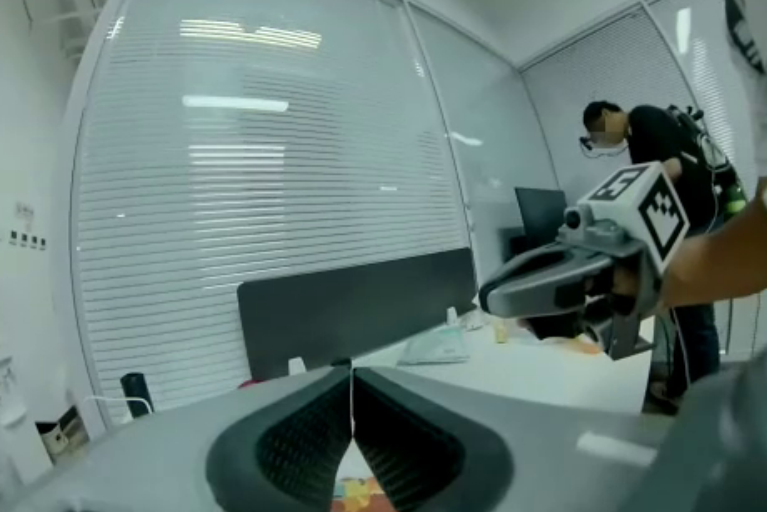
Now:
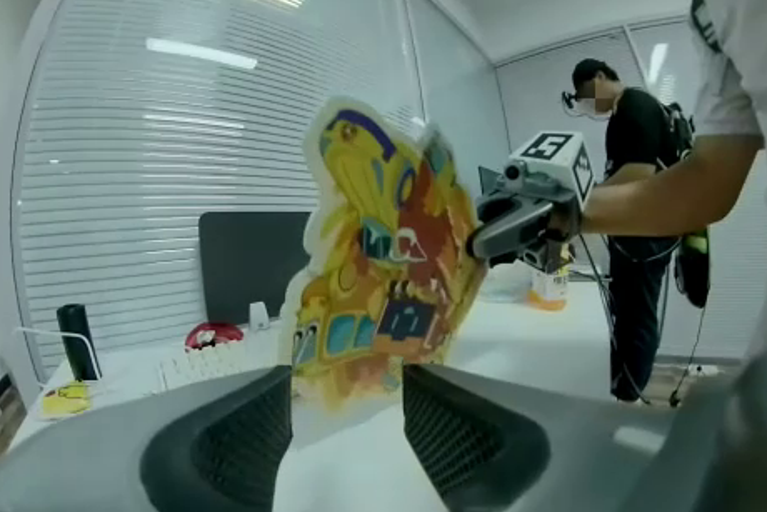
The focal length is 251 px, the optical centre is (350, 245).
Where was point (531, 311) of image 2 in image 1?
[567, 352]
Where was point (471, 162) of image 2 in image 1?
[506, 181]
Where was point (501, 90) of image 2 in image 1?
[530, 94]
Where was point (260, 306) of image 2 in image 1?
[298, 361]
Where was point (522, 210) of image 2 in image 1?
moved
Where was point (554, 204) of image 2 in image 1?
moved
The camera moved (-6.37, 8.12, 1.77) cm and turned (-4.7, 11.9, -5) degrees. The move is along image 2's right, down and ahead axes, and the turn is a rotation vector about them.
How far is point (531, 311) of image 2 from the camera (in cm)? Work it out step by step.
Match in image 1: (567, 352)
Lens distortion: too large to triangulate
Estimated depth ≈ 50.4 cm
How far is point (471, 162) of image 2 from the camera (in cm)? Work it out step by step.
Match in image 1: (506, 181)
Lens distortion: too large to triangulate
Estimated depth ≈ 132.3 cm
